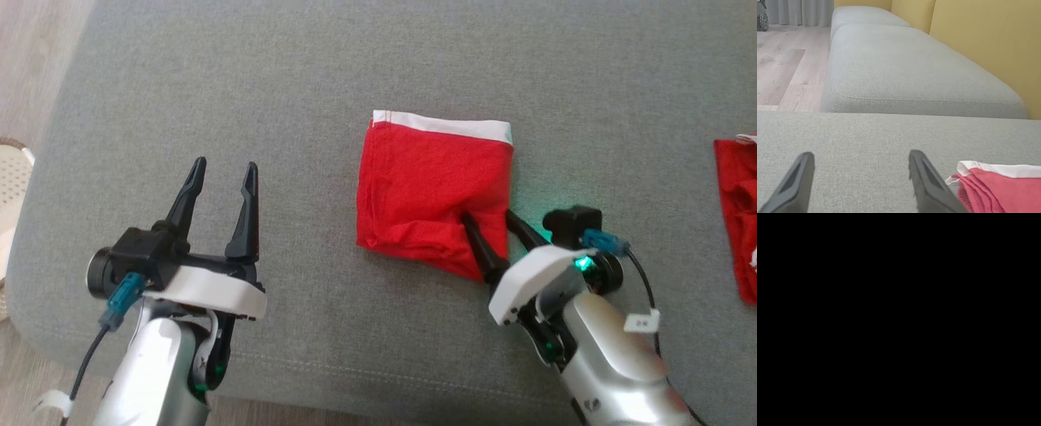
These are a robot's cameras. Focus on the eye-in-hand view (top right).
<question>Quick one: depth of pixel (954, 3)?
(A) 269.9 centimeters
(B) 65.6 centimeters
(C) 133.1 centimeters
(D) 32.3 centimeters</question>
<answer>(C) 133.1 centimeters</answer>
<question>What's the distance to pixel (1023, 208) from the camera position?
(A) 13.5 centimeters
(B) 20.4 centimeters</question>
<answer>(B) 20.4 centimeters</answer>
<question>From where this photo was taken, how far away is pixel (874, 162)?
(A) 80.7 centimeters
(B) 30.2 centimeters
(C) 49.4 centimeters
(D) 131.8 centimeters</question>
<answer>(B) 30.2 centimeters</answer>
<question>How far is pixel (983, 113) located from pixel (954, 3)?
(A) 190.1 centimeters
(B) 85.0 centimeters
(C) 284.3 centimeters
(D) 127.1 centimeters</question>
<answer>(B) 85.0 centimeters</answer>
<question>Depth estimate for pixel (983, 113), please.
(A) 66.9 centimeters
(B) 24.0 centimeters
(C) 40.1 centimeters
(D) 111.7 centimeters</question>
<answer>(A) 66.9 centimeters</answer>
